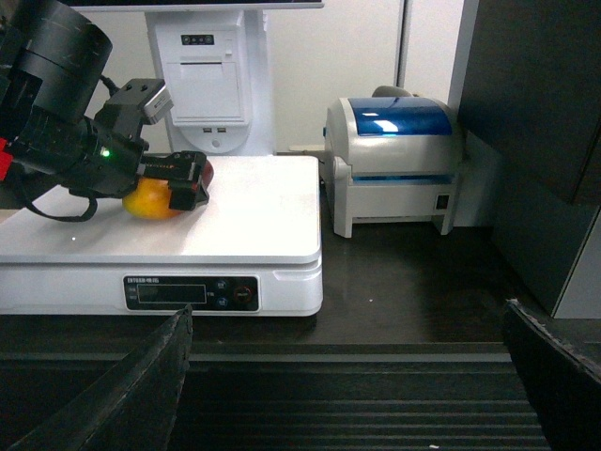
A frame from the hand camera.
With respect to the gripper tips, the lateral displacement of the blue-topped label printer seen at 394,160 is ten centimetres right.
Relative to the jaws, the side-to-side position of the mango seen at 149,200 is seventeen centimetres left.
